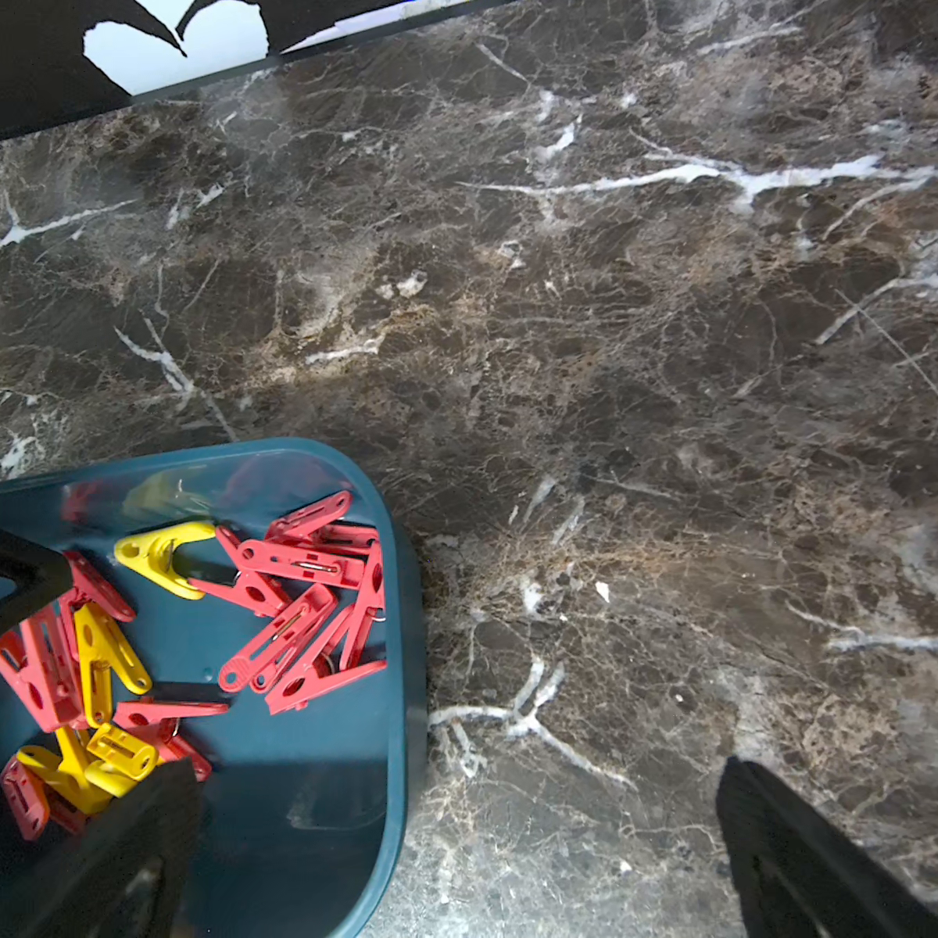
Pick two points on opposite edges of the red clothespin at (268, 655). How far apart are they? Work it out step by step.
Real span: about 6.6 cm
Opposite edges: (230, 692), (333, 594)
Apparent span = sqrt((333 - 230)^2 + (692 - 594)^2) = 142 px
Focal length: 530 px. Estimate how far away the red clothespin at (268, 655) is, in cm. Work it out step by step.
Depth = focal length * real span / apparent span = 530 * 6.6 / 142 = 24.6 cm
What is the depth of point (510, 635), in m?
0.23
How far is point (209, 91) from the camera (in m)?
0.36
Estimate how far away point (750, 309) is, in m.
0.24
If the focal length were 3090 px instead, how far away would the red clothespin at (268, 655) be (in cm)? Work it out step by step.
Depth = focal length * real span / apparent span = 3090 * 6.6 / 142 = 143.6 cm
